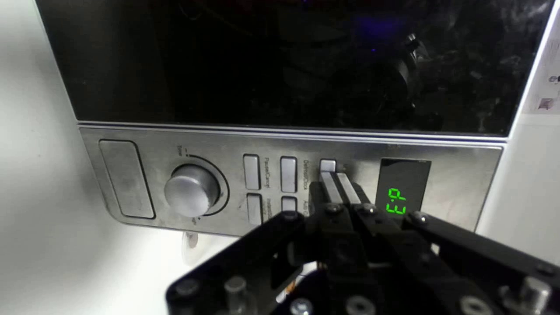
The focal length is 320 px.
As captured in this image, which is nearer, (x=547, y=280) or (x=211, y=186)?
(x=547, y=280)

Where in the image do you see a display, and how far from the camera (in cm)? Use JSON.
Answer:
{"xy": [403, 177], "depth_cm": 16.6}

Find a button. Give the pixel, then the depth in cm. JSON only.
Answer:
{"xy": [327, 166], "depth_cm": 17.3}

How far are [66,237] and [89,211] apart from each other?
2.3cm

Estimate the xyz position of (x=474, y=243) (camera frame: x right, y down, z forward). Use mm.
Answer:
(64, 28, 106)

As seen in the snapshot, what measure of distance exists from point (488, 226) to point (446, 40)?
26.35 inches

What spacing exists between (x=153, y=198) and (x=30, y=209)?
0.070 metres

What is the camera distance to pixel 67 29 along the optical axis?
170 millimetres

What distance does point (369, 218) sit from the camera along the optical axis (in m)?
0.123

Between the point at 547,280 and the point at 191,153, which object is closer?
the point at 547,280

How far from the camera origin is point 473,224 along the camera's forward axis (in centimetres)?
16.9

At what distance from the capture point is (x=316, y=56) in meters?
0.150

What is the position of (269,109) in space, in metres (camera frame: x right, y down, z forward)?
(-0.006, -0.025, 0.166)

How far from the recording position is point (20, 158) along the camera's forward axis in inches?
7.36

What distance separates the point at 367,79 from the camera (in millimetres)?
149

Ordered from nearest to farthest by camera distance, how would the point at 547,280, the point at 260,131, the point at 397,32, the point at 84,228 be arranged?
the point at 547,280, the point at 397,32, the point at 260,131, the point at 84,228

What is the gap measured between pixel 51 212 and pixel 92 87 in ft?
0.295

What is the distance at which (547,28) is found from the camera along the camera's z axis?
0.415ft

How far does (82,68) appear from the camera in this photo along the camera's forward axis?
17.9 cm

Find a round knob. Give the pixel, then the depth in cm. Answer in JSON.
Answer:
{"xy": [191, 191], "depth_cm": 18.8}
